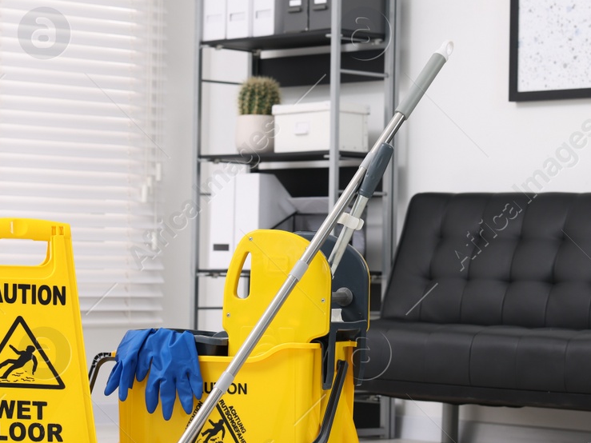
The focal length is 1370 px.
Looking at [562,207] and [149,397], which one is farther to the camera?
[562,207]

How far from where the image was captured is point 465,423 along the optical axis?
451 centimetres

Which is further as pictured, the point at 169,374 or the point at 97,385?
the point at 97,385

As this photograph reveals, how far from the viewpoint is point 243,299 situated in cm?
275

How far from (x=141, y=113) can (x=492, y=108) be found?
1.42m

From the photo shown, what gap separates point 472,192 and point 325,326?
1762 mm

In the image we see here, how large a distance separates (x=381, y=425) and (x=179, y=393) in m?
1.95

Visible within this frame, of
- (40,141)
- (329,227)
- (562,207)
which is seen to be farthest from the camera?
(40,141)

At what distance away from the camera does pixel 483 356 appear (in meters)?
3.69

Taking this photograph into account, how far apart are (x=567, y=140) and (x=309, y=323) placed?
1.80 m

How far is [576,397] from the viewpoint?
3565 millimetres

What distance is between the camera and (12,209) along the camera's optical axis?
4777 mm

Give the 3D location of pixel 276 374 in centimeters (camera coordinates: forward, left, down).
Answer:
(273, 4, 30)

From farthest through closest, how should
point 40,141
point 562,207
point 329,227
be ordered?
point 40,141
point 562,207
point 329,227

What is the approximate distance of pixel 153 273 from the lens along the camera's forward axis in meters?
5.22

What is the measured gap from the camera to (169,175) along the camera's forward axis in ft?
17.3

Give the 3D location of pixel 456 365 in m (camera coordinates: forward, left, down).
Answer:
(3.74, -0.43, 0.39)

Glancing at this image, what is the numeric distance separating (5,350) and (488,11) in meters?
2.36

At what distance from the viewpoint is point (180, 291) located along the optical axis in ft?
17.3

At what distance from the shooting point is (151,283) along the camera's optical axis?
5.20 m

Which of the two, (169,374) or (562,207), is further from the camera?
(562,207)

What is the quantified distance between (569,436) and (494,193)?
2.53 ft

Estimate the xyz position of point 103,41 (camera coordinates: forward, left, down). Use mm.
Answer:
(5061, 714, -672)
